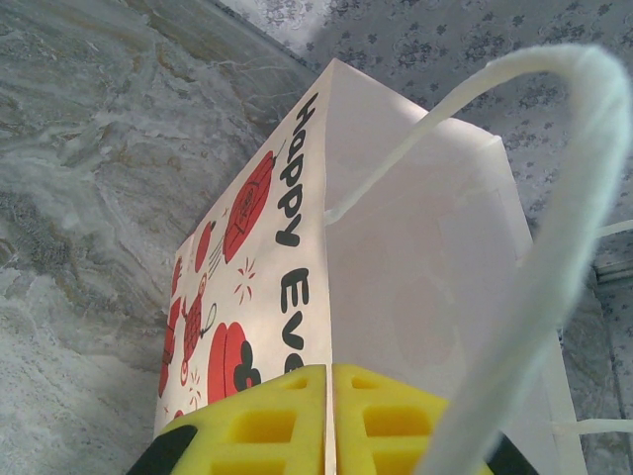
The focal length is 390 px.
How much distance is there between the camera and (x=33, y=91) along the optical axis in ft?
1.10

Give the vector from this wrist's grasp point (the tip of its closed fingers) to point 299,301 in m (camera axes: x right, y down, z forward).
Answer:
(-0.008, -0.016, 0.023)

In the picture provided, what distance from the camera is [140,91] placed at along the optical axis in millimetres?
390

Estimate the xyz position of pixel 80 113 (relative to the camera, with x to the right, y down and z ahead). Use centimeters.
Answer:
(-22.0, -11.4, 35.1)

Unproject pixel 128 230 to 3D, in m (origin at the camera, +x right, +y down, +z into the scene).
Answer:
(-0.171, -0.007, 0.342)

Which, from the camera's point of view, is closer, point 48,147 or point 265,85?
point 48,147

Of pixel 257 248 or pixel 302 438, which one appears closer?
pixel 302 438

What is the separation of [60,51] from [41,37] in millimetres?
19

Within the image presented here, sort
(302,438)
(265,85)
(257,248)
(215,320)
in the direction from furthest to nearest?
(265,85) > (215,320) > (257,248) > (302,438)

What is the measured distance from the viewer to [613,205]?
0.70 m

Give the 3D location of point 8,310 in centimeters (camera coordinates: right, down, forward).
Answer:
(-22.7, 5.2, 27.9)

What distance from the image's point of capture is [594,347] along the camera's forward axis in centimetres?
73.7

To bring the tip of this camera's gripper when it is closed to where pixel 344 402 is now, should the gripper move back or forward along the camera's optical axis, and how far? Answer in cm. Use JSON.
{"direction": "back", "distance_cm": 2.3}

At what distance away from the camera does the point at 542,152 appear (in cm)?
62.3

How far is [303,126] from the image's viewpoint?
0.15m

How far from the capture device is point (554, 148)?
613 millimetres

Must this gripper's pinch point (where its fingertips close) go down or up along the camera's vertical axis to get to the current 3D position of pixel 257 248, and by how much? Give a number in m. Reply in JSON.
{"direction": "up", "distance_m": 0.031}

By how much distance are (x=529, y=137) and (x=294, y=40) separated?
0.39 meters

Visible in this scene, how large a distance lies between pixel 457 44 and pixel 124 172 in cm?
42.7

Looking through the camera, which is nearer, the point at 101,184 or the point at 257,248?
the point at 257,248

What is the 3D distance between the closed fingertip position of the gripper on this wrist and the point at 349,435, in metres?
0.03

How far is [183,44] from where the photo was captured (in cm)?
43.8

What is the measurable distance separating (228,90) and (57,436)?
0.37 meters

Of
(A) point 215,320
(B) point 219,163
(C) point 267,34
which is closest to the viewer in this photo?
(A) point 215,320

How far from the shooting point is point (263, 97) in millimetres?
479

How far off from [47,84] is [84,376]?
0.26 metres
